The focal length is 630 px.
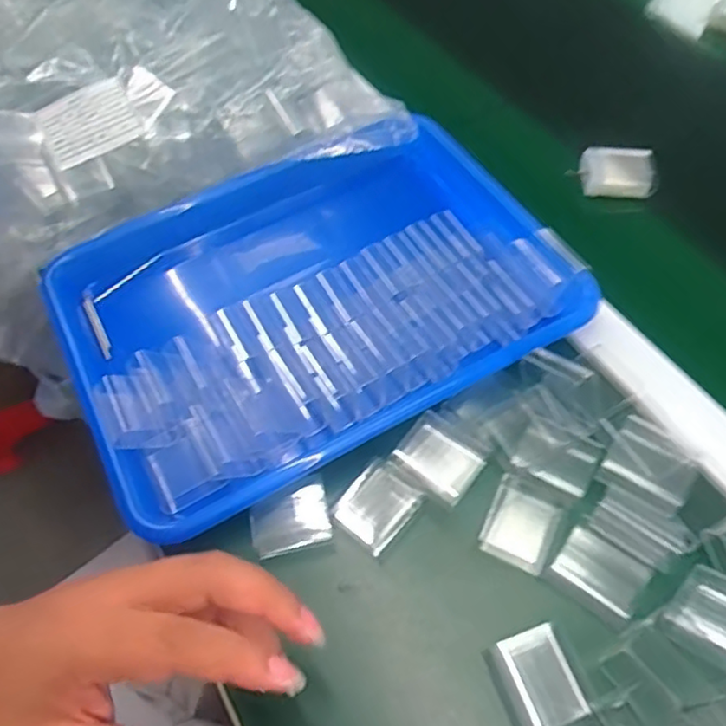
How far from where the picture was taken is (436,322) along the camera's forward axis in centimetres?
44.6

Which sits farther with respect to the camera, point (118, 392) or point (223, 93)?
point (223, 93)

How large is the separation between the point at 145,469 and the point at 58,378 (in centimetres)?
45.1

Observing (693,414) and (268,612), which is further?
(693,414)

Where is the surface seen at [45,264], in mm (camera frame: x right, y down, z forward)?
(-239, -74, 472)

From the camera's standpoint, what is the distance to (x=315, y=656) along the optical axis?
335 millimetres

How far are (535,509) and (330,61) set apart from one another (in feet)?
1.343

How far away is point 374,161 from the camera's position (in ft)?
1.680

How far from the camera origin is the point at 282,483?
362 millimetres

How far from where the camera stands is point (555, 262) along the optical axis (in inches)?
17.27

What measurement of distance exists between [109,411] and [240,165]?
0.742 feet

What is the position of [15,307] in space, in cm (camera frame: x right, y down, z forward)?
(-28.3, -4.5, 51.2)

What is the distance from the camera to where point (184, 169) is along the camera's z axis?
505 millimetres

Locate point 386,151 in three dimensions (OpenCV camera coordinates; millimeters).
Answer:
(19, -170, 505)

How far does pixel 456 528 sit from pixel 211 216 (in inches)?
11.80

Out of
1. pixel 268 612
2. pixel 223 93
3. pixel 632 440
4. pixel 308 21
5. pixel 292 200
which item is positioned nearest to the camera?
pixel 268 612

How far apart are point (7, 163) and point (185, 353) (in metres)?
0.210

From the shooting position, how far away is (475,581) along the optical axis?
0.351 m

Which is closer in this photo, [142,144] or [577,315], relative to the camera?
[577,315]

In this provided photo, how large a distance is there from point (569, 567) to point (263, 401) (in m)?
0.212

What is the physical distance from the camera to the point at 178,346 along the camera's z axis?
0.407 metres

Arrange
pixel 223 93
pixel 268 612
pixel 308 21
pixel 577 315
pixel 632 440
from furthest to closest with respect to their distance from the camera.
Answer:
1. pixel 308 21
2. pixel 223 93
3. pixel 577 315
4. pixel 632 440
5. pixel 268 612

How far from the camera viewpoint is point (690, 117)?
0.684 meters
